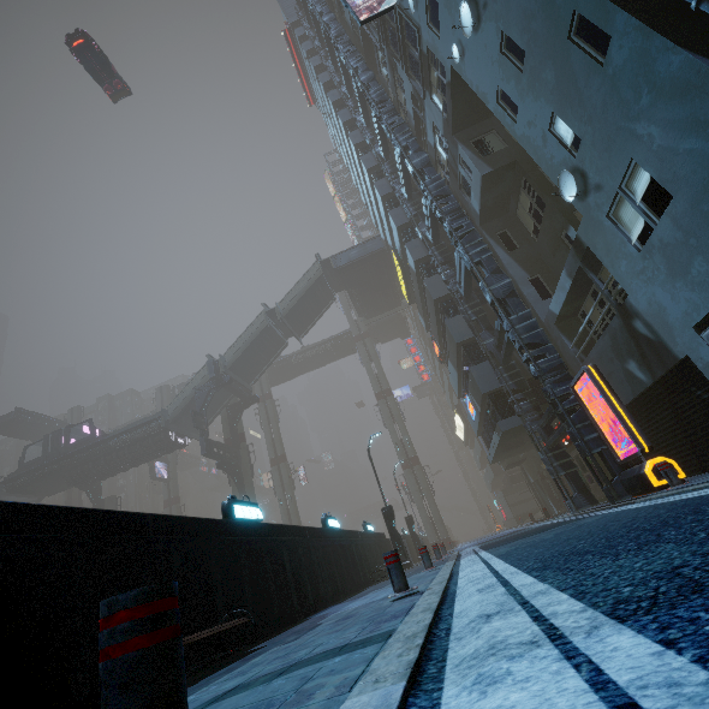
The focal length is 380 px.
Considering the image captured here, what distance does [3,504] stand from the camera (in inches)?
139

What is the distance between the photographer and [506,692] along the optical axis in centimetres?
116

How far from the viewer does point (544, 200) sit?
610 inches

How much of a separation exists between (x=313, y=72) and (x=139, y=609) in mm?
46017

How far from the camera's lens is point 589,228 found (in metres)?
11.0

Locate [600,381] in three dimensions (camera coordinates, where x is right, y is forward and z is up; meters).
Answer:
(6.52, 10.30, -0.73)

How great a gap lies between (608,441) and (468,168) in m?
13.3

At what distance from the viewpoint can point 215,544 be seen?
606 cm

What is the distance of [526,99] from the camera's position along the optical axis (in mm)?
11467

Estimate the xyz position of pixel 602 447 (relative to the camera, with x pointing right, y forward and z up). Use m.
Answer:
(7.37, 11.47, -2.78)

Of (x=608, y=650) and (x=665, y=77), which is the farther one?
(x=665, y=77)

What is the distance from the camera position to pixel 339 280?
40.7 m

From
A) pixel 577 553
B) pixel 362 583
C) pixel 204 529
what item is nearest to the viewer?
pixel 577 553

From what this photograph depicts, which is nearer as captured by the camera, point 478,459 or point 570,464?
point 570,464

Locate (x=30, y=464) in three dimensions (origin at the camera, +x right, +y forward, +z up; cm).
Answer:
(-3143, 3649, -1070)

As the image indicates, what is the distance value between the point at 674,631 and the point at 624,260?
11159 mm

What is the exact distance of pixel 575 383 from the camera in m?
11.6

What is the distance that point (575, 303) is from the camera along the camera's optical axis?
1435 centimetres

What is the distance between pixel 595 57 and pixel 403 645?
1149 centimetres

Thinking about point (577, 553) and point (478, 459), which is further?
point (478, 459)

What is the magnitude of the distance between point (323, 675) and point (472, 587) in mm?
2252

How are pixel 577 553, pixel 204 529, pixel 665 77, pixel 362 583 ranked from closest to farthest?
pixel 577 553
pixel 204 529
pixel 665 77
pixel 362 583

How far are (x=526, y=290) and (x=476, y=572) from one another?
47.3ft
